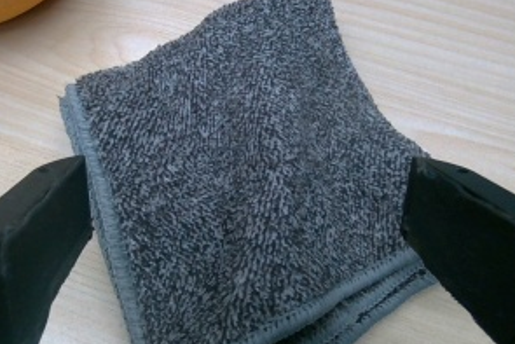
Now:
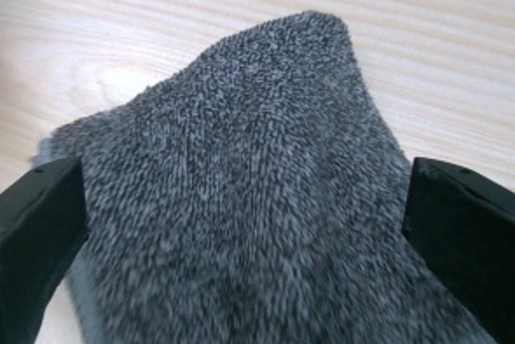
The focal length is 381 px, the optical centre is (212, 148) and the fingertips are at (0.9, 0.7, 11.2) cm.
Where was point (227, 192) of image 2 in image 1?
[224, 130]
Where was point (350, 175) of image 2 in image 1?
[328, 119]
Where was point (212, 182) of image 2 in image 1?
[211, 122]
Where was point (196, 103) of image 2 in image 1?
[200, 56]
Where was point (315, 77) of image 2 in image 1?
[301, 37]
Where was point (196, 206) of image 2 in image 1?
[198, 142]
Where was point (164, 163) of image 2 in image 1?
[172, 105]
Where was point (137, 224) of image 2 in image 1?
[148, 153]
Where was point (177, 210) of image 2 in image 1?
[181, 144]
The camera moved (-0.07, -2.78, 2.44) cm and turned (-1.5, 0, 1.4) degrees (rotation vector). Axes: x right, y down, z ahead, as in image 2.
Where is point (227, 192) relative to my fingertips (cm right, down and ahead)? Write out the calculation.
Match in image 1: (224, 130)
Lens distortion: small
With the camera's turn undone = (224, 130) rotated by (1.5, 0, -1.4) degrees = (223, 120)
Disparity in y = 120 - 192 = -72 px
Pixels from centre = 120 - 148 = -28 px
Depth = (focal length * move down - pixels from centre * move ahead) / disparity = (381 * (-2.78) - (-28) * 2.44) / (-72) = (-1059.18 - (-68.32)) / (-72) = -990.86 / (-72) = 13.8 cm
Right of the camera = (x - centre x) * depth / focal length = (227 - 212) * 13.8 / 381 = 0.5 cm
Down from the camera = (y - centre y) * depth / focal length = (192 - 148) * 13.8 / 381 = 1.6 cm
Offset = (right, down, depth) - fingertips = (0.5, 1.6, 13.8) - (0.9, 0.7, 11.2) = (-0.4, 0.9, 2.6) cm
Between the fingers? no
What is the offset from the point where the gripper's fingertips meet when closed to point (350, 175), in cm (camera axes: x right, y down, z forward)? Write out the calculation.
Match in image 1: (328, 119)
Lens distortion: small
With the camera's turn undone = (328, 119) rotated by (1.5, 0, -1.4) degrees = (327, 106)
Disparity in y = 106 - 175 = -69 px
Pixels from centre = 106 - 148 = -42 px
Depth = (focal length * move down - pixels from centre * move ahead) / disparity = (381 * (-2.78) - (-42) * 2.44) / (-69) = (-1059.18 - (-102.48)) / (-69) = -956.7 / (-69) = 13.9 cm
Right of the camera = (x - centre x) * depth / focal length = (350 - 212) * 13.9 / 381 = 5.0 cm
Down from the camera = (y - centre y) * depth / focal length = (175 - 148) * 13.9 / 381 = 1.0 cm
Offset = (right, down, depth) - fingertips = (5.0, 1.0, 13.9) - (0.9, 0.7, 11.2) = (4.1, 0.3, 2.7) cm
Between the fingers? no
